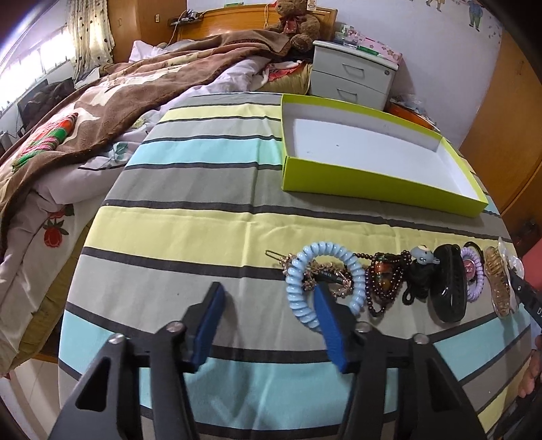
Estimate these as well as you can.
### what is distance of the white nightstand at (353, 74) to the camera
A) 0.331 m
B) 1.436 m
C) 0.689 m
C

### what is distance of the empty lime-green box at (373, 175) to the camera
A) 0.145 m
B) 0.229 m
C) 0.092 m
A

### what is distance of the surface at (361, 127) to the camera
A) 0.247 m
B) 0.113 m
A

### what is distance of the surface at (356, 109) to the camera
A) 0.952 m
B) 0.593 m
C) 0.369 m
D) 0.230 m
D

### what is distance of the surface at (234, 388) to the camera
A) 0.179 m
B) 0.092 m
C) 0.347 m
B

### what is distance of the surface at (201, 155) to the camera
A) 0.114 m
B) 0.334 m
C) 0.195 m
C

